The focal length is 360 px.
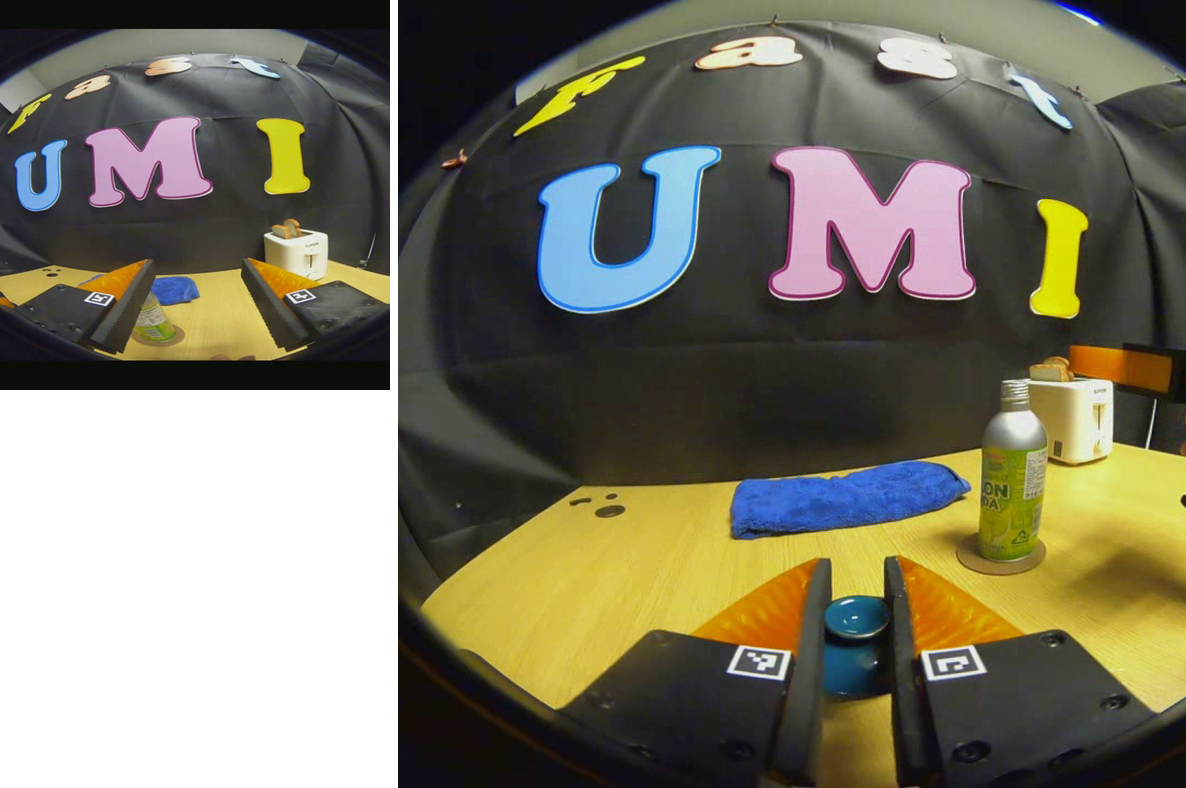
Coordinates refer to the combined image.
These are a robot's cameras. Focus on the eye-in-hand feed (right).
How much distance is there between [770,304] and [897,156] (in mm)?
406

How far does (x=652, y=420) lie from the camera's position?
56.7 centimetres

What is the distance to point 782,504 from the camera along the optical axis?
45.0 centimetres

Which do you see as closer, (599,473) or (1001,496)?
(1001,496)

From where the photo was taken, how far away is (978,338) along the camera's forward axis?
58.5cm

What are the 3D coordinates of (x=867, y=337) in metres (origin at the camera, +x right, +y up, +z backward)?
(0.123, 0.108, -0.569)

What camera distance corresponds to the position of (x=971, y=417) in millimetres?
632

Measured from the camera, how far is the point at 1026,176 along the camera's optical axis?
50.0 centimetres

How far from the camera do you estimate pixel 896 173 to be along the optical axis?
49.5 cm

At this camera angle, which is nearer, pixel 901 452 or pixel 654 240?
pixel 654 240

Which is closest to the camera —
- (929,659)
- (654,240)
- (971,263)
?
(929,659)

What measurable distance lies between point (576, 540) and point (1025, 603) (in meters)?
0.539

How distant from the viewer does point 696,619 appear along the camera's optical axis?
0.241 metres

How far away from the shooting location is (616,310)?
0.503 m

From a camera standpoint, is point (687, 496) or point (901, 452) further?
point (901, 452)

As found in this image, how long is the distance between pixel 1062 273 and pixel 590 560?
1.014 meters

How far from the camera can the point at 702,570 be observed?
0.334m

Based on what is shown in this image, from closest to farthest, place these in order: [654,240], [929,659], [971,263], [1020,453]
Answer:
[929,659] → [1020,453] → [654,240] → [971,263]

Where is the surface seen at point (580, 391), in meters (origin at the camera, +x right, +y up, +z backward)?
(-0.371, 0.008, -0.533)

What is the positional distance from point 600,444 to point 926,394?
1.997ft

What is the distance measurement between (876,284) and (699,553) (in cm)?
52.2

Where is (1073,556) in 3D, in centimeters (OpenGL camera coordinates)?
(27.4, -19.0, -23.1)

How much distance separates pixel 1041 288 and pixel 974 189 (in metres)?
0.275
